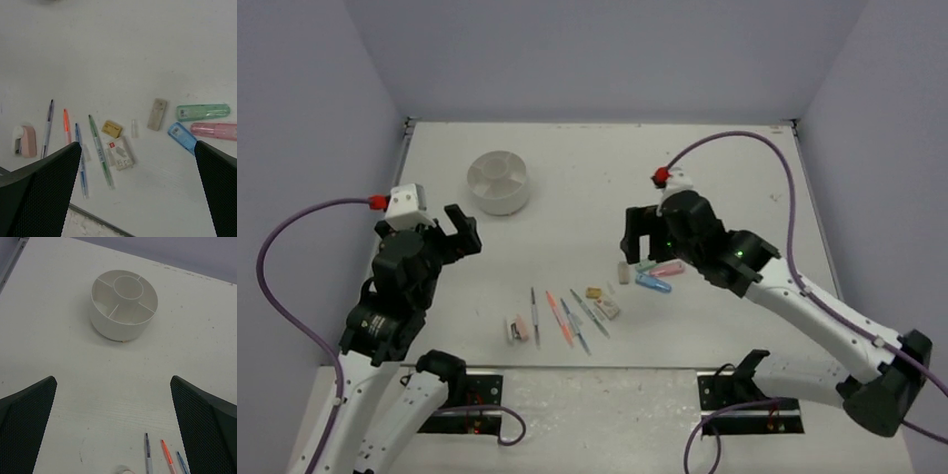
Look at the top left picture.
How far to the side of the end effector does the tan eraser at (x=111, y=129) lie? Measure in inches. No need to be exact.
2 in to the left.
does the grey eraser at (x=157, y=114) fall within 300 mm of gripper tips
Yep.
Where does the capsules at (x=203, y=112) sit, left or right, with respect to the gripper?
Right.
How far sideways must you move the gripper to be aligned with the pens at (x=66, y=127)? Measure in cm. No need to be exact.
14 cm to the left.
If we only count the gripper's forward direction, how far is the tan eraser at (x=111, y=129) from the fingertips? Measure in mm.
134 mm.
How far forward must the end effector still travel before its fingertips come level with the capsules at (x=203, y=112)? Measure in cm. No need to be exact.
13 cm.
